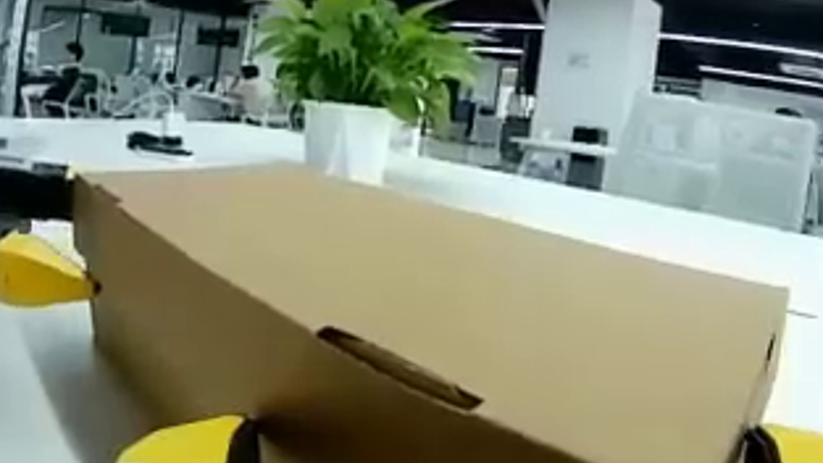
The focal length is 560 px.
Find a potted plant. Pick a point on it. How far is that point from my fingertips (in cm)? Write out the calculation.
Where the fingertips would meet: pixel (531, 407), depth ≈ 12.8 cm
Potted plant: pixel (356, 69), depth ≈ 80.6 cm
Ahead = object depth - fingertip depth = 80.6 - 12.8 = 67.8 cm
Right of the fingertips ≈ -20.5 cm
Down from the fingertips ≈ -22.3 cm
Total distance = √(ahead² + right² + down²) = √(67.8² + (-20.5)² + (-22.3)²) = 74.3 cm
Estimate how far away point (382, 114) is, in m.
0.85
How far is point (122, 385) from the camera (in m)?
0.21
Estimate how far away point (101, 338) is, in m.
0.22
